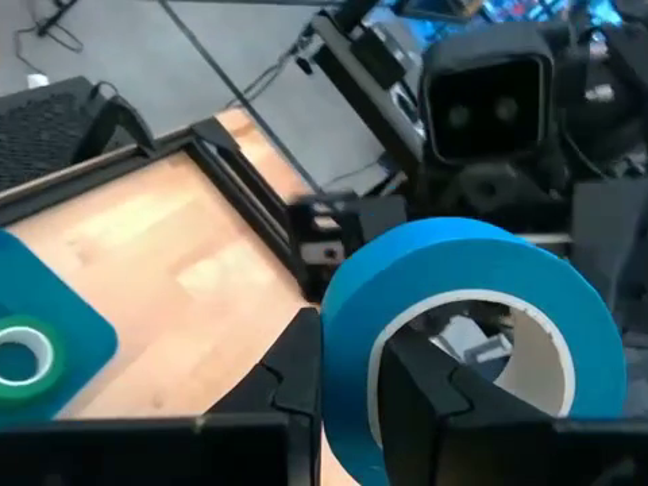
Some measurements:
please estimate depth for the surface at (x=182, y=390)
15.8 inches from the camera.
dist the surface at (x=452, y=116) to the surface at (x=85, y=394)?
Straight line: 13.3 inches.
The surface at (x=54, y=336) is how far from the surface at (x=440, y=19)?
Roughly 36.9 inches.
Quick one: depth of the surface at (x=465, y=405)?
2.4 inches from the camera.
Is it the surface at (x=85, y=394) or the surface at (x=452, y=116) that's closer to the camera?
The surface at (x=452, y=116) is closer.
